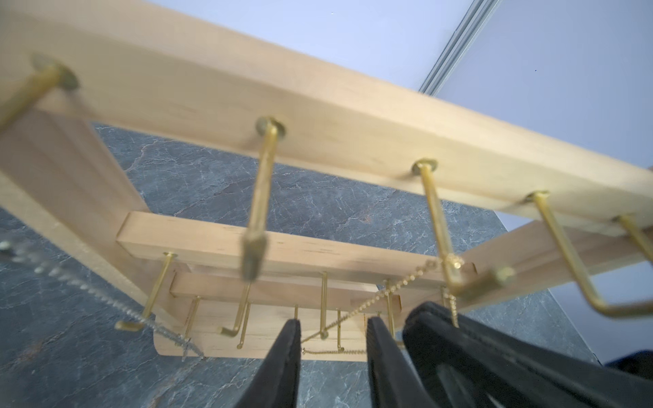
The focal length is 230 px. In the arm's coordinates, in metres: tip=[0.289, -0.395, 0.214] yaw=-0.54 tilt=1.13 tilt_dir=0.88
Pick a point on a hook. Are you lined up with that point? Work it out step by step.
Hook: pixel (576, 267)
Where the gripper would land if lowered vertically: (273, 362)
Offset right in the image ≈ 0.049 m
Offset up in the image ≈ 0.007 m
Image right, in the arm's axes = (cos(yaw), sin(yaw)) = (cos(-0.54), sin(-0.54)) = (0.858, -0.514)
Image up, in the arm's axes = (-sin(yaw), cos(yaw)) = (0.514, 0.858)
Move = offset right · image right + offset up · image up = 0.049 · (0.858, -0.514) + 0.007 · (0.514, 0.858) = (0.046, -0.019) m
New position = tip + move = (0.289, -0.395) + (0.046, -0.019) = (0.335, -0.414) m
Length of the move = √(0.046² + (-0.019)²) = 0.050 m
Lined up (within 0.02 m)? 0.050 ≥ 0.02, so no
